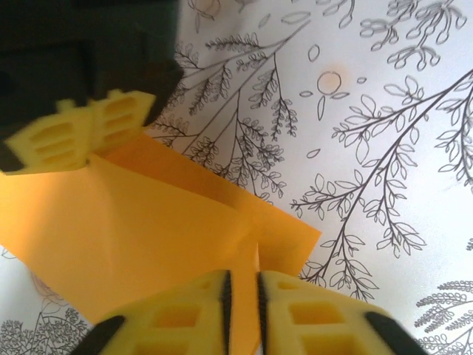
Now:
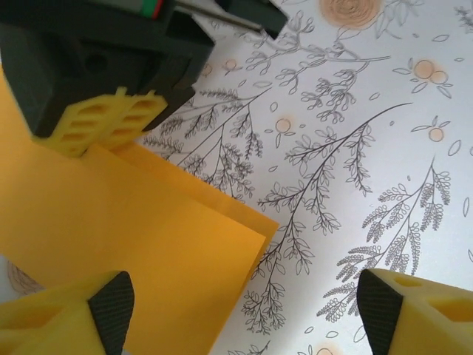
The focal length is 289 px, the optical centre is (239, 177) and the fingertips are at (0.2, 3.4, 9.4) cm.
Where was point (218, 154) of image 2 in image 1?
[234, 134]
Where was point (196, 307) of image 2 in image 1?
out of view
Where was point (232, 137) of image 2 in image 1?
[252, 109]
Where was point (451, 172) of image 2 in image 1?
out of view
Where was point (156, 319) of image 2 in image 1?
out of view
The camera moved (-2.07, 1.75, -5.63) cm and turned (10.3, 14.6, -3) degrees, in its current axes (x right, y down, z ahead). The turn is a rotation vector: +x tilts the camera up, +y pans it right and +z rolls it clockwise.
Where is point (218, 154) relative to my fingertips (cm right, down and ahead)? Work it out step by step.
Same point in image 1: (234, 134)
Lens distortion: small
Without the rotation = (234, 134) rotated by (-10.3, -14.6, 3) degrees = (160, 184)
Shift in x = 160 − 218 = -58 px
Pixels from centre = 160 − 239 = -79 px
Depth = (focal length × move right − pixels from centre × move ahead) / shift = (289 × (-2.07) − (-79) × (-5.63)) / (-58) = (-598.23 − 444.77) / (-58) = -1043 / (-58) = 18.0 cm
Right of the camera = (x − centre x) × depth / focal length = (218 − 239) × 18.0 / 289 = -1.3 cm
Down from the camera = (y − centre y) × depth / focal length = (154 − 177) × 18.0 / 289 = -1.4 cm
From the fingertips = (right, down, depth) − fingertips = (-1.3, -1.4, 18.0) − (0.2, 3.4, 9.4) = (-1.5, -4.8, 8.6) cm
Is that point where the fingertips would close? no
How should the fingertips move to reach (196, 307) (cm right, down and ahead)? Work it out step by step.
Same point in image 1: out of view, so can't triangulate
Estimated depth ≈ 13.5 cm
Right of the camera = (x − centre x) × depth / focal length = (196 − 239) × 13.5 / 289 = -2.0 cm
Down from the camera = (y − centre y) × depth / focal length = (307 − 177) × 13.5 / 289 = 6.1 cm
From the fingertips = (right, down, depth) − fingertips = (-2.0, 6.1, 13.5) − (0.2, 3.4, 9.4) = (-2.2, 2.7, 4.1) cm
Is that point where the fingertips would close? no
